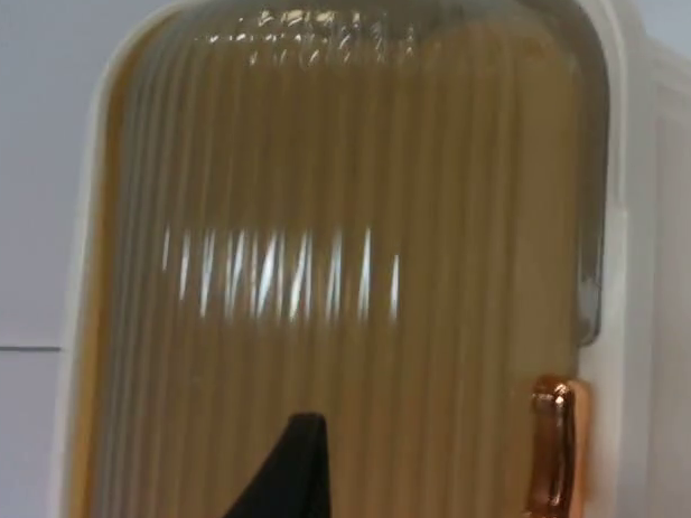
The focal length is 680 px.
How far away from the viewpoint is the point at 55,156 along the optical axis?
18.76 inches

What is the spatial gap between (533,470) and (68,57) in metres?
0.41

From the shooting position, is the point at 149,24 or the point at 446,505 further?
the point at 149,24

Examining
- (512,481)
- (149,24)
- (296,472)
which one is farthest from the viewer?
(149,24)

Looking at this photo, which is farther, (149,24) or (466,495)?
(149,24)

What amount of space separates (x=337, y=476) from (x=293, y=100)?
0.13 m

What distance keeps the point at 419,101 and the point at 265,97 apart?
0.177 ft

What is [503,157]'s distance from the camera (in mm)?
228

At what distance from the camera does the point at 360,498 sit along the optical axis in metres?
0.23

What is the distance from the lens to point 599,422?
0.20 meters

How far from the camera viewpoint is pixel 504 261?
0.737 feet

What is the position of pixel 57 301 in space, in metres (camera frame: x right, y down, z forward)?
(-0.204, 0.030, 0.490)

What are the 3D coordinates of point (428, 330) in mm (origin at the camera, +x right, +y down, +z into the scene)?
(27, 23, 224)

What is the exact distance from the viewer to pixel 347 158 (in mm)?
235

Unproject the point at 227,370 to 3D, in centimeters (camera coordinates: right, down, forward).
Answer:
(-4.0, 3.8, 23.2)

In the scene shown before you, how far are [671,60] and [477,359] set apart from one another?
0.21 metres

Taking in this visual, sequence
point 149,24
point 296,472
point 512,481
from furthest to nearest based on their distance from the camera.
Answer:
point 149,24 > point 512,481 > point 296,472

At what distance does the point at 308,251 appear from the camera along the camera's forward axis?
9.13 inches

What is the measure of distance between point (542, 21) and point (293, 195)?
0.10 metres

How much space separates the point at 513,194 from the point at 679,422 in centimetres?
16.8

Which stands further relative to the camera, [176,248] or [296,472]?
[176,248]

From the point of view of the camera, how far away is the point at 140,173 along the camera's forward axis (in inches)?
9.86

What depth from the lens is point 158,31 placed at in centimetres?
25.6
